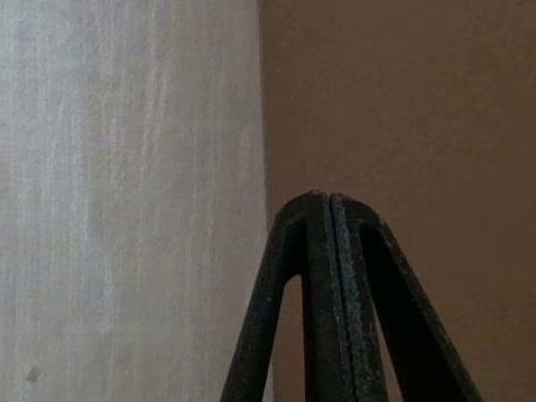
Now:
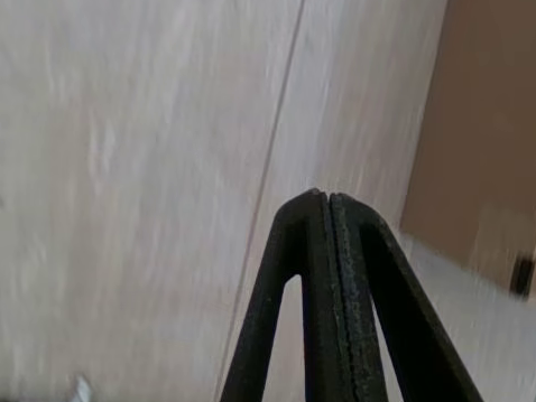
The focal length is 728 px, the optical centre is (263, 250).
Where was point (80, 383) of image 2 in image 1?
out of view
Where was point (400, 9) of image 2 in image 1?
out of view
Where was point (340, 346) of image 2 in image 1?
on the gripper
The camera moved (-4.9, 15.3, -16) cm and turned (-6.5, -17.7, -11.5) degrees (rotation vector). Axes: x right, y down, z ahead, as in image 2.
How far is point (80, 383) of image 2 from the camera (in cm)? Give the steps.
Same point in image 1: out of view, so can't triangulate
Depth by eye ≈ 38.6 cm
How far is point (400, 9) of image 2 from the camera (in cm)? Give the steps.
Same point in image 1: out of view, so can't triangulate
Depth by eye ≈ 37.3 cm
